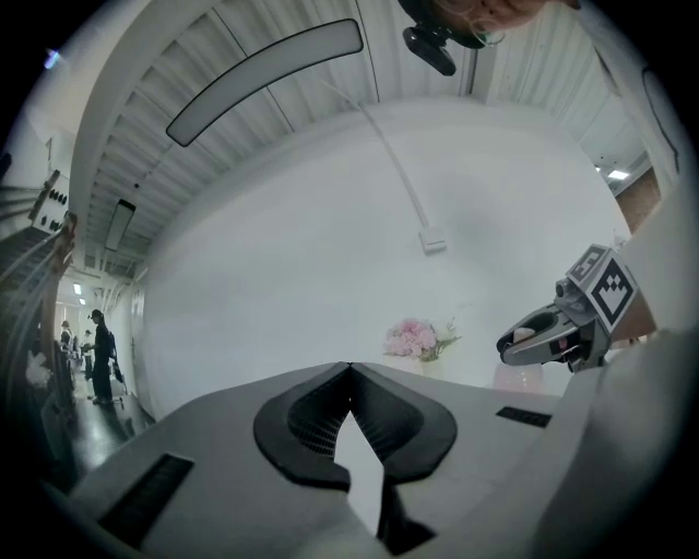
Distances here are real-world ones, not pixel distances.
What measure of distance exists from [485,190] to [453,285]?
0.499m

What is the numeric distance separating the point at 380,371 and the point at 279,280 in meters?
0.743

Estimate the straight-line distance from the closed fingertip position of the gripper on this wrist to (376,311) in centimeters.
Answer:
50.7

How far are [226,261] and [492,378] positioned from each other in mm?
1441

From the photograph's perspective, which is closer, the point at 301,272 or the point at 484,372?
the point at 484,372

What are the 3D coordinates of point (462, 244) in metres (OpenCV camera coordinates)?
(0.440, -0.142, 0.571)

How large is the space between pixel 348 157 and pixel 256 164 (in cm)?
81.5

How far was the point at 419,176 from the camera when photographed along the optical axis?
674 millimetres

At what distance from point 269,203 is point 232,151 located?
0.874 meters

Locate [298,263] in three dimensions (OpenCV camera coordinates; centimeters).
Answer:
(-23.8, -7.5, 73.2)

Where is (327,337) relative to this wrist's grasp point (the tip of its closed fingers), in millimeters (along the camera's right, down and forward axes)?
(-102, 177, 521)

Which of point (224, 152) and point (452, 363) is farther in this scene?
point (224, 152)

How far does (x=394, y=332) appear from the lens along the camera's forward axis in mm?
442

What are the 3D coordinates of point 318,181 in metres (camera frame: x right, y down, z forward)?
(-0.178, -0.539, 0.817)

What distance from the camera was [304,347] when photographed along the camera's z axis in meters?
0.644

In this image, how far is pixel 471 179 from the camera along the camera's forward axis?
608 millimetres

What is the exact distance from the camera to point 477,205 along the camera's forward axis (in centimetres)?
58.0

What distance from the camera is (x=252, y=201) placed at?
93.4 cm

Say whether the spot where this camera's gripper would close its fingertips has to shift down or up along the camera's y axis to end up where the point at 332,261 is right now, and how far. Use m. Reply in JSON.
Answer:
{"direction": "up", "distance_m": 0.132}

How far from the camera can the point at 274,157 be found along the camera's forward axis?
99.7 centimetres

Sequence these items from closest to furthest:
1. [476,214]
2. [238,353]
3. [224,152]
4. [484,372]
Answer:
1. [484,372]
2. [476,214]
3. [238,353]
4. [224,152]

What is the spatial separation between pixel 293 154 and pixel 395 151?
0.694 metres

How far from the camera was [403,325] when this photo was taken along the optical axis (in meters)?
0.424

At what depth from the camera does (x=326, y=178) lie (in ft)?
2.651

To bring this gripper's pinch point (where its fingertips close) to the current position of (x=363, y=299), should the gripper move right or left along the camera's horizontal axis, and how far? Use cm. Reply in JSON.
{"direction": "right", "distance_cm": 3.9}

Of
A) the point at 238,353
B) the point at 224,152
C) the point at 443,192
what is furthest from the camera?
the point at 224,152

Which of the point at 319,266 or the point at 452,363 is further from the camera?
the point at 319,266
